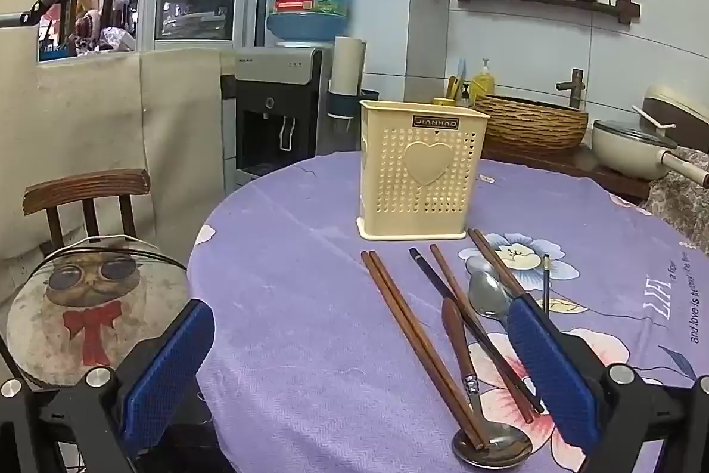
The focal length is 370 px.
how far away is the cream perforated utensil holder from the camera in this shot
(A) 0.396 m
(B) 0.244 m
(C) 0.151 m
A
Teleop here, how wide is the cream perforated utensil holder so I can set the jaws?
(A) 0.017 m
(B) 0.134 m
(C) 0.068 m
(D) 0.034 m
B
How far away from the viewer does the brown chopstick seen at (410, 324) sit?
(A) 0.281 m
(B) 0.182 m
A
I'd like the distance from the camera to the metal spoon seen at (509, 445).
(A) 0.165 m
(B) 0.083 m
A
